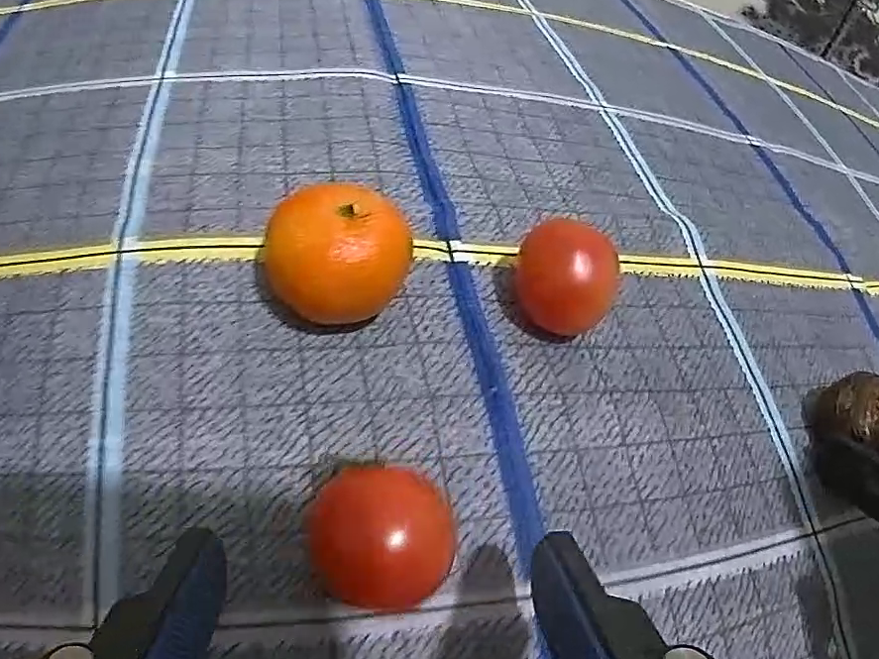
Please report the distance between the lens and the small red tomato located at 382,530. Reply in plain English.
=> From the lens, the small red tomato located at 382,530 is about 0.111 m away.
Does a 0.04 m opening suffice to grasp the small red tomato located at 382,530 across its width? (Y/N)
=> Y
